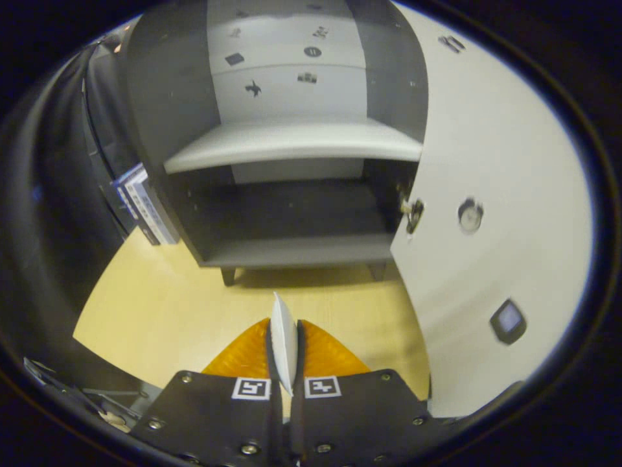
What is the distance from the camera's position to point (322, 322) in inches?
14.21

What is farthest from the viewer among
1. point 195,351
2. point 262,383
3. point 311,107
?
point 311,107

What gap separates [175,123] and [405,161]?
1.141 ft

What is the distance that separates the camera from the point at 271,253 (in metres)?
0.336

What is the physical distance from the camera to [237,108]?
388 mm

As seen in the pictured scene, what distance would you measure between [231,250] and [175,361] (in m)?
0.282

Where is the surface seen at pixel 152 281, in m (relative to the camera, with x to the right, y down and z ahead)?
(-0.392, 0.134, 0.411)

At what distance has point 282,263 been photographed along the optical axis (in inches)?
12.73

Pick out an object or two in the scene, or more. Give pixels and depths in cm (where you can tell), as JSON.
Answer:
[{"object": "pale shelf", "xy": [293, 144], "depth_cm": 22.5}, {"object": "hinge", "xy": [414, 214], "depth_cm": 27.0}, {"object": "small dark square tag", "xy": [508, 321]}, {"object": "small grey cabinet", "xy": [282, 253], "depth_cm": 33.8}, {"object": "light wooden table", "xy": [159, 311], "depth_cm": 34.9}, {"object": "white cabinet door", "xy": [490, 214]}]

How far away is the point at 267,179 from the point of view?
537 mm

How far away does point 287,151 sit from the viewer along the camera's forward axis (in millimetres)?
226

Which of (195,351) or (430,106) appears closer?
(430,106)

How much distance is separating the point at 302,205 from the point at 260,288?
0.710 feet

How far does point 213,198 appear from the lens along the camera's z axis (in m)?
0.370

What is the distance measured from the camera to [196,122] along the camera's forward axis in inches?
11.30

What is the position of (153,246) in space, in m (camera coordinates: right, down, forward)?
(-0.461, 0.041, 0.503)

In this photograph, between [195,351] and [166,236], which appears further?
[166,236]

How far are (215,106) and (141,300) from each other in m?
0.552
